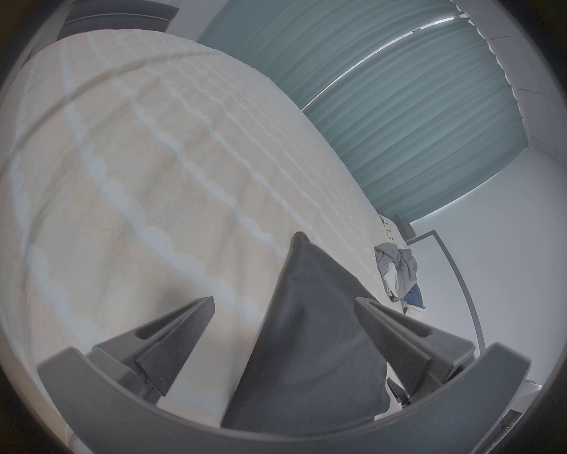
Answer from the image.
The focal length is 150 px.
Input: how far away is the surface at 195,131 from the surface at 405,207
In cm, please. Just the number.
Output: 199.1
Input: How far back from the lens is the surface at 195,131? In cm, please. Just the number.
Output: 15.7
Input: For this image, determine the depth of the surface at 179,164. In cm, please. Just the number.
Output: 12.7
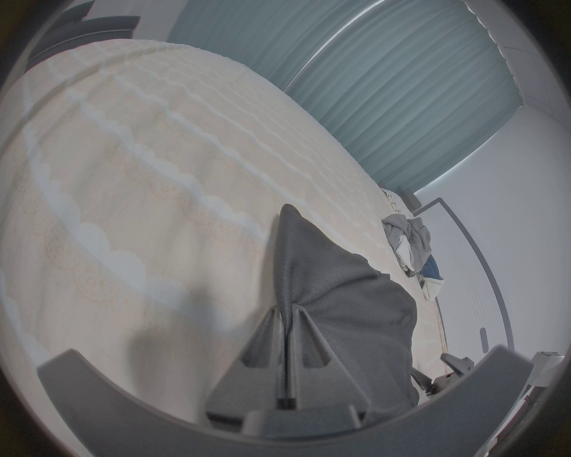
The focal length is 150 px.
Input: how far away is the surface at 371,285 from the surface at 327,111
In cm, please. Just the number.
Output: 151.8
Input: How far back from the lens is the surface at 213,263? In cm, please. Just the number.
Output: 9.5
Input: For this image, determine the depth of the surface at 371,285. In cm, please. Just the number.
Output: 17.9
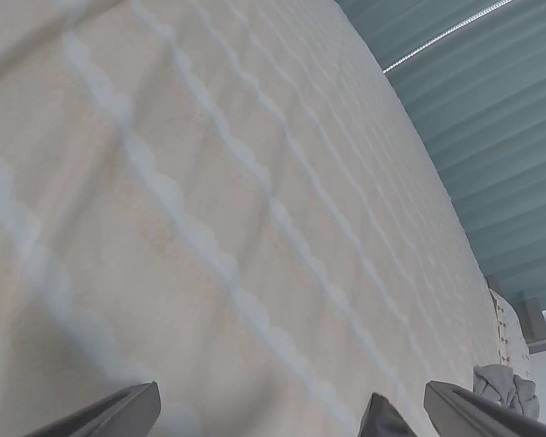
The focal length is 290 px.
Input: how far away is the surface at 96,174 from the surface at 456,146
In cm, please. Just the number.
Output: 160.6
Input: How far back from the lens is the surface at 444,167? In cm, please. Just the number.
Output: 138.5
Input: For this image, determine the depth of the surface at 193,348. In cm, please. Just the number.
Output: 13.1
